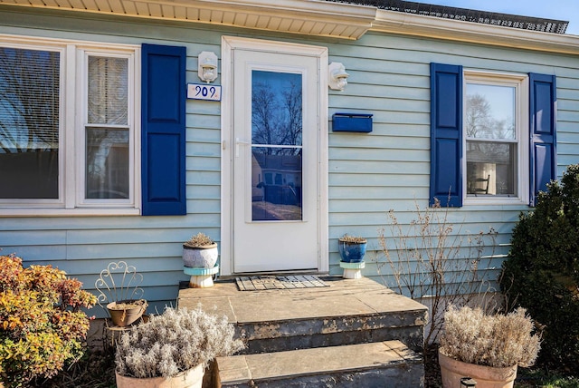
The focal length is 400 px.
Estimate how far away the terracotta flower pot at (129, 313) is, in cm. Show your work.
Edges: (107, 309), (147, 304)
True size ≈ 30.2 cm
Size in pixels = √((147 − 107)² + (309 − 304)²) = 40 px
Distance = focal length × true size / size in pixels = 400 × 30.2 / 40 = 302.0 cm
